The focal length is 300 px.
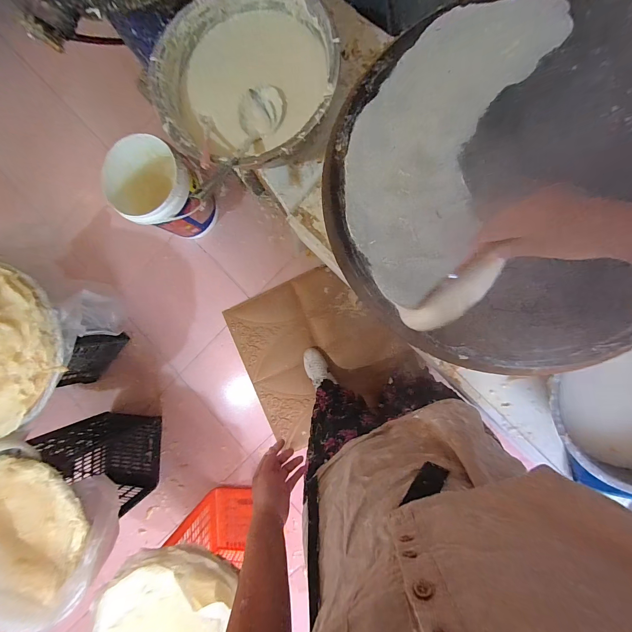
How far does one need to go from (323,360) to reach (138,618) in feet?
3.03

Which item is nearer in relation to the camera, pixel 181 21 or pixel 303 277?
pixel 181 21

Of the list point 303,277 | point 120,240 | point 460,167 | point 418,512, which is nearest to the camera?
point 418,512

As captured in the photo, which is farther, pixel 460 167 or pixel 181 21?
pixel 181 21

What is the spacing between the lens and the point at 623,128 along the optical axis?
389 millimetres

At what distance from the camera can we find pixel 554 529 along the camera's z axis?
0.23 metres

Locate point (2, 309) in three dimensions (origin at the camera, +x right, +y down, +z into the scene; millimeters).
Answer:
(-933, -18, 891)

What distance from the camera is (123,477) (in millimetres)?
1393

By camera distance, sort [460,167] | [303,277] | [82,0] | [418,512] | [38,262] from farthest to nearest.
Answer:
1. [38,262]
2. [303,277]
3. [82,0]
4. [460,167]
5. [418,512]

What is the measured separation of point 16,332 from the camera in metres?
0.89

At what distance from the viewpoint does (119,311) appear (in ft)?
5.02

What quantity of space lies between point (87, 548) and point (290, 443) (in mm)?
714

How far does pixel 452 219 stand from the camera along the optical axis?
1.382 ft

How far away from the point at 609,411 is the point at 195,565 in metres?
1.06

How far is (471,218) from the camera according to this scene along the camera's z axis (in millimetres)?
413

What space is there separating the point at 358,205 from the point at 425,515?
40.1cm

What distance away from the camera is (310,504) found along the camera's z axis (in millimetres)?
541

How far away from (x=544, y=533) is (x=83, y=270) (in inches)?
75.52

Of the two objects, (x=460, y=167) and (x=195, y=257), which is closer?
(x=460, y=167)

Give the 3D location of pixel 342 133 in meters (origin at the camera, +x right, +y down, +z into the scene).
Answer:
(0.040, -0.277, 0.455)

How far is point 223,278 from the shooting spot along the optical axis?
4.995 ft

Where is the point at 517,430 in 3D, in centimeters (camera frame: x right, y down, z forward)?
(45.8, 26.0, 68.2)

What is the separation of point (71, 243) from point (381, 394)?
67.83 inches
